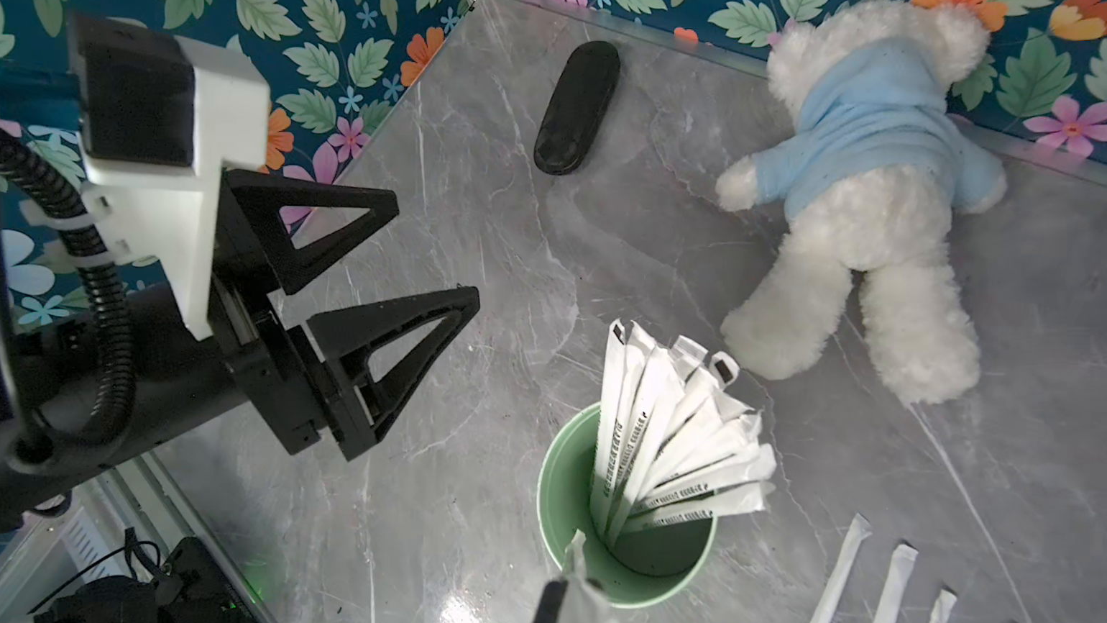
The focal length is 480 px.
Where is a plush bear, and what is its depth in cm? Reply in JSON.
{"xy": [875, 167], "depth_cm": 33.5}
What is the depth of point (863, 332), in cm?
40.8
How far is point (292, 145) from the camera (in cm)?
64.7
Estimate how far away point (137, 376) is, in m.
0.176
